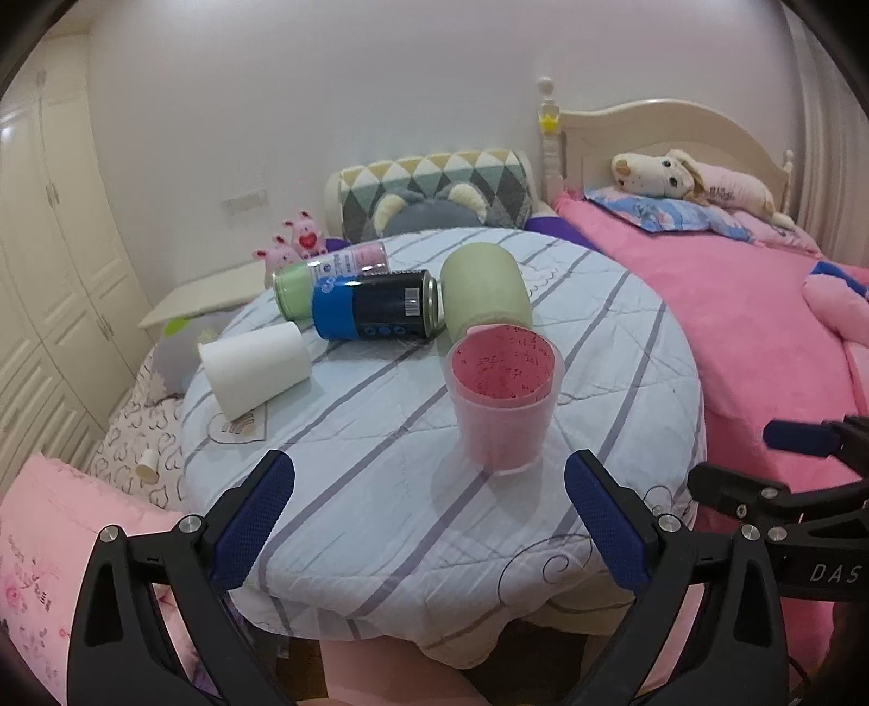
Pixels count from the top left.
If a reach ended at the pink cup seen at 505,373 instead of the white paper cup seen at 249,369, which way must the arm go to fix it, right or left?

Left

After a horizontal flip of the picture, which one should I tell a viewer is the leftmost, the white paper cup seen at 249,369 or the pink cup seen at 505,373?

The pink cup

